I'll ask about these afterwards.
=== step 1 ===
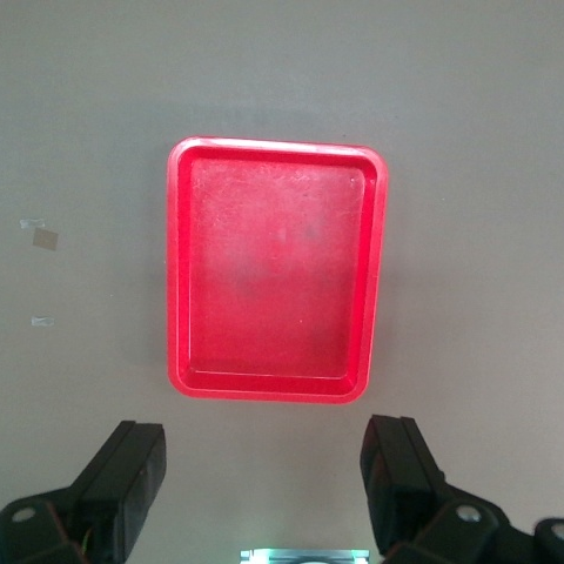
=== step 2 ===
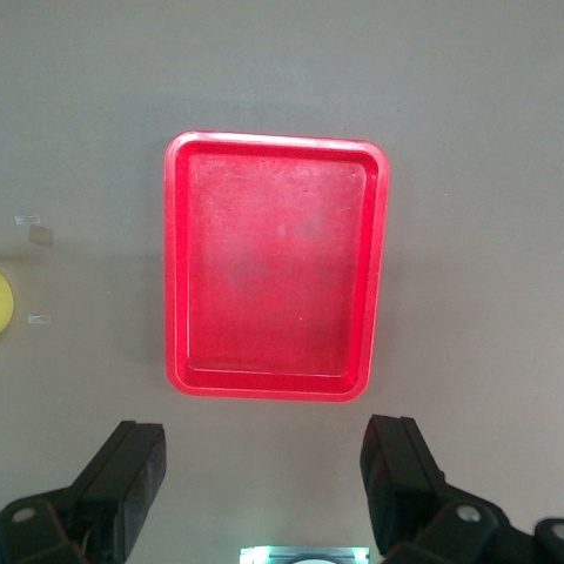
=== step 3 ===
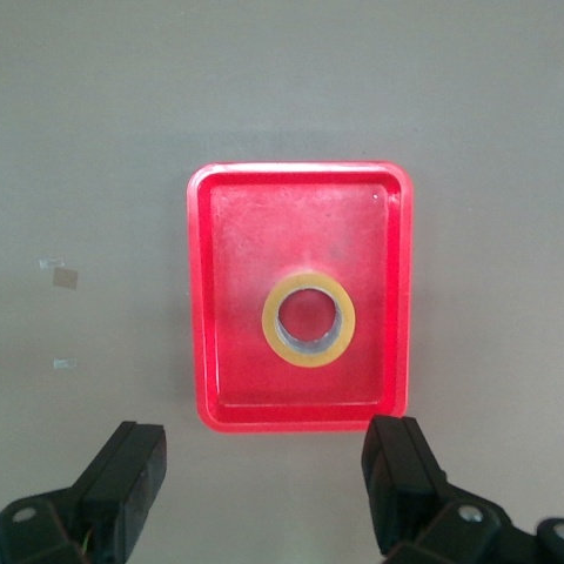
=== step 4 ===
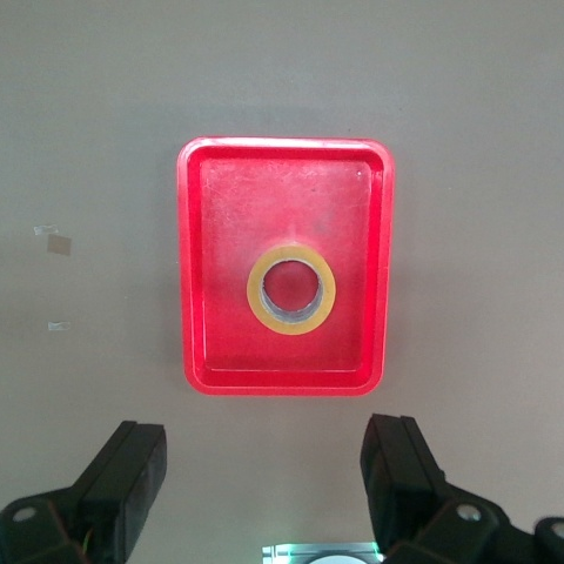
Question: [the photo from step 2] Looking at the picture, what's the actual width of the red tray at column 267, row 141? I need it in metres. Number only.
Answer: 0.265

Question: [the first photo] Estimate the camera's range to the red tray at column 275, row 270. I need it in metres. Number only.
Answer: 0.595

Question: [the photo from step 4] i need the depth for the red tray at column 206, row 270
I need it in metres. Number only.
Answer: 0.603

